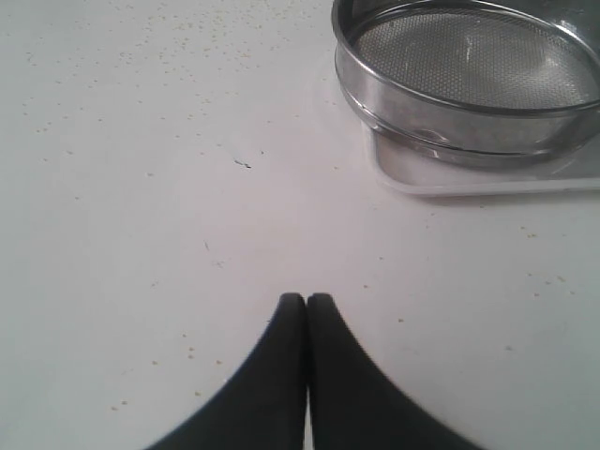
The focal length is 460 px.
<question>Swinging the camera right or left would put the white tray at (405, 171) closer to the centre of view. Which is it?
A) right
B) left</question>
<answer>A</answer>
<question>Should someone behind the camera, looking the same way, grab the sieve at (480, 83) with their left or right hand to avoid reaching across their body?
A) right
B) left</question>
<answer>A</answer>
